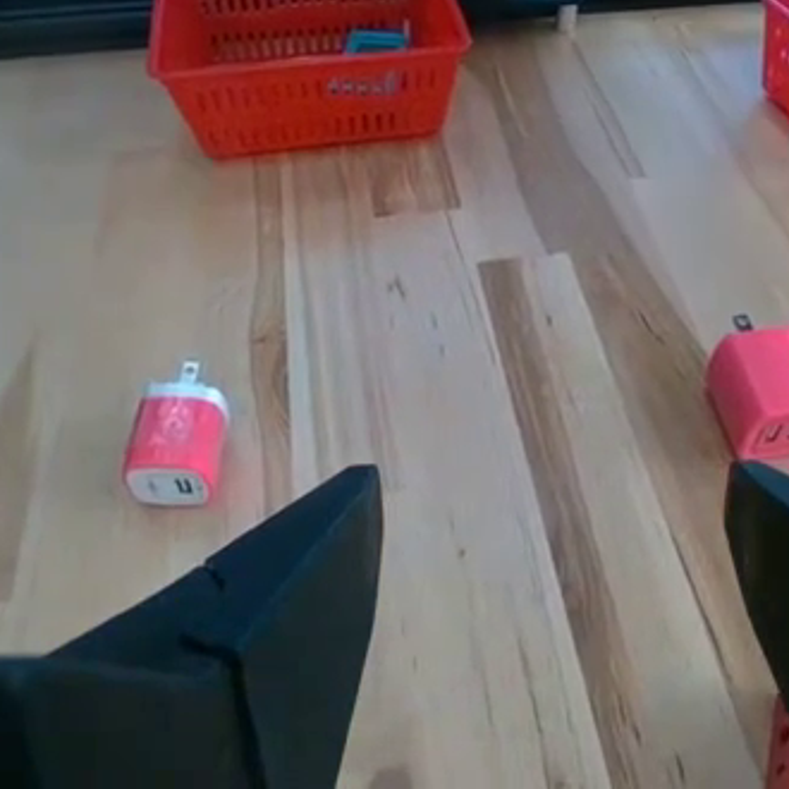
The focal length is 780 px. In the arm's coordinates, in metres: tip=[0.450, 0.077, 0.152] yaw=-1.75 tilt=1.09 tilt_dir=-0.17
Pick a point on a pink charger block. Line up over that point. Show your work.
Pink charger block: pixel (763, 383)
Where the gripper would land: (548, 781)
Offset right in the image: about 0.083 m
Offset up in the image: about 0.124 m
Image right, in the arm's axes = (cos(yaw), sin(yaw)) = (cos(-1.75), sin(-1.75)) = (-0.178, -0.984)
Image up, in the arm's axes = (-sin(yaw), cos(yaw)) = (0.984, -0.178)
Move = offset right * image right + offset up * image up = 0.083 * (-0.178, -0.984) + 0.124 * (0.984, -0.178) = (0.107, -0.104) m
New position = tip + move = (0.450, 0.077) + (0.107, -0.104) = (0.557, -0.027) m
Length of the move = sqrt(0.107^2 + (-0.104)^2) = 0.149 m
Lined up before the move (within 0.02 m)? 0.149 >= 0.02, so no
